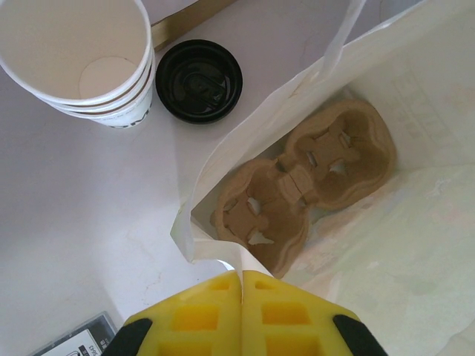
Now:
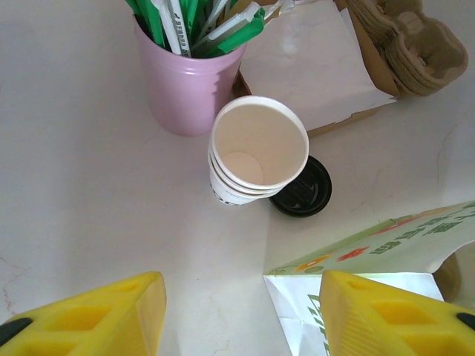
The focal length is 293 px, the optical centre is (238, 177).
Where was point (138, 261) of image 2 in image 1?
[30, 220]
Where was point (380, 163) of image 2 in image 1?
[303, 30]
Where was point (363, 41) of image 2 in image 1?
out of view
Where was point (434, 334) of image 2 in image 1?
on the gripper
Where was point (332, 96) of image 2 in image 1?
out of view
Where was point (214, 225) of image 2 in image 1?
[110, 157]
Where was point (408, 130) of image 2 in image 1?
out of view
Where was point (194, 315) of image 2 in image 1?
[114, 258]
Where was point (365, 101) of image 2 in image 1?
out of view
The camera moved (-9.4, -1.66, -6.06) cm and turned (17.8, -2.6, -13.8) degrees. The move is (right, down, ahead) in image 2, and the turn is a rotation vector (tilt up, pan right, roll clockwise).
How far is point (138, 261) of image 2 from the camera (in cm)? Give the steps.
Match in image 1: (30, 220)
Lens distortion: small
Corrected for the turn = (30, 220) rotated by (-17.8, 2.6, 13.8) degrees = (20, 263)
Disparity in x = 20 - 138 = -118 px
Pixels from centre = 20 - 238 = -218 px
Depth = (focal length * move right - pixels from centre * move ahead) / disparity = (293 * (-9.4) - (-218) * (-6.06)) / (-118) = (-2754.2 - 1321.08) / (-118) = -4075.28 / (-118) = 34.5 cm
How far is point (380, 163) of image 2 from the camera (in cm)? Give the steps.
Match in image 1: (303, 30)
Lens distortion: small
Corrected for the turn = (303, 30) rotated by (-17.8, 2.6, 13.8) degrees = (331, 149)
Disparity in x = 331 - 380 = -49 px
Pixels from centre = 331 - 238 = 93 px
Depth = (focal length * move right - pixels from centre * move ahead) / disparity = (293 * (-9.4) - 93 * (-6.06)) / (-49) = (-2754.2 - (-563.58)) / (-49) = -2190.62 / (-49) = 44.7 cm
